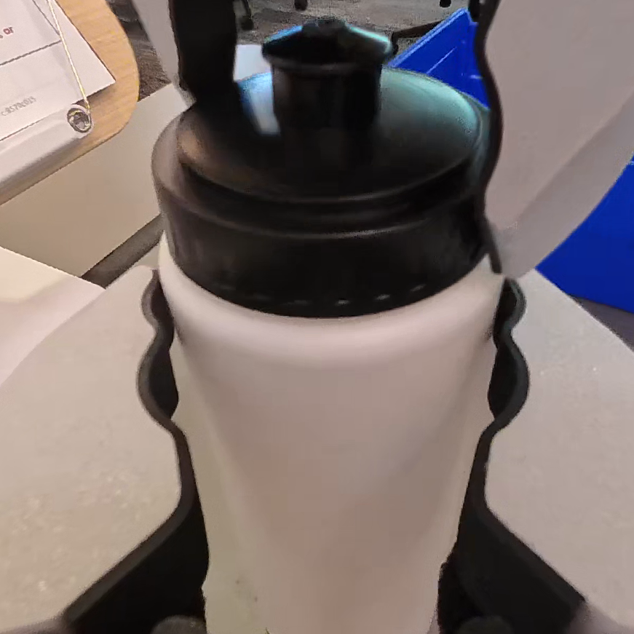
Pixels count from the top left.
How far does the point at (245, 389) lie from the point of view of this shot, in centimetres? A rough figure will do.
~11 cm
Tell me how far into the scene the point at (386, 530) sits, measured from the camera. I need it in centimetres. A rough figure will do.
~14 cm
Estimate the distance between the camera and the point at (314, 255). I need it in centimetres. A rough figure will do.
~9 cm
